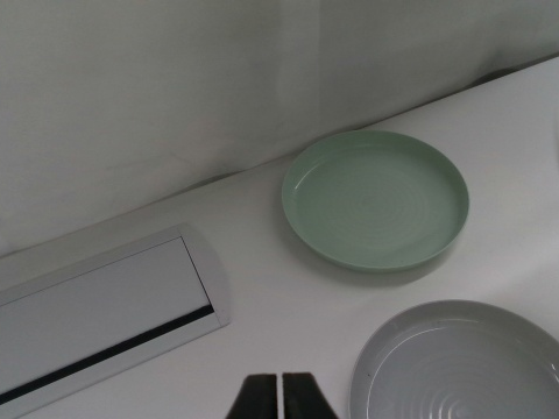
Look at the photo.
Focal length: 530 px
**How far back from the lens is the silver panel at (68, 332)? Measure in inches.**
The camera is 19.1 inches from the silver panel at (68, 332).

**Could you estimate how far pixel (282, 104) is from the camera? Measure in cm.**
It's 52.6 centimetres away.

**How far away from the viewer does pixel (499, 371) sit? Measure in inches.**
Close to 16.4 inches.

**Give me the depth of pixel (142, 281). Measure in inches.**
Close to 20.3 inches.

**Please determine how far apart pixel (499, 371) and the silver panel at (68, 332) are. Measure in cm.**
About 37.3 centimetres.

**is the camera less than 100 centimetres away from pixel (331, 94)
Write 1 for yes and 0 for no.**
1

